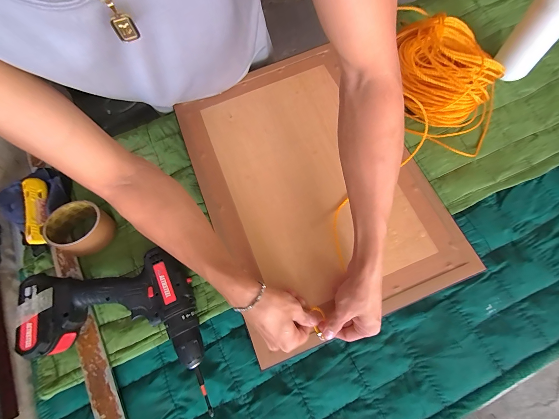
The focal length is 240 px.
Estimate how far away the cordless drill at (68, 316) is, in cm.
33.4
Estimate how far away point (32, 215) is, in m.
0.415
